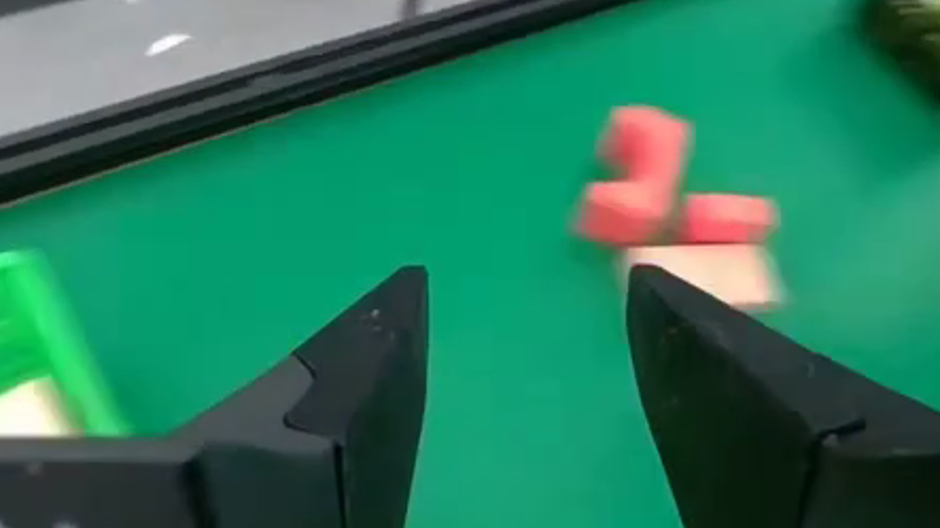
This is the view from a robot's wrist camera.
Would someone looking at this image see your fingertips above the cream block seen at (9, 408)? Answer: Yes
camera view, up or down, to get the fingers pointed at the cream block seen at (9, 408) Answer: Down
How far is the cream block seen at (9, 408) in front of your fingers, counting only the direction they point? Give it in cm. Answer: Approximately 9 centimetres
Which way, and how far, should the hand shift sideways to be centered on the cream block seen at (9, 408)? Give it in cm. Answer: Left: 16 centimetres
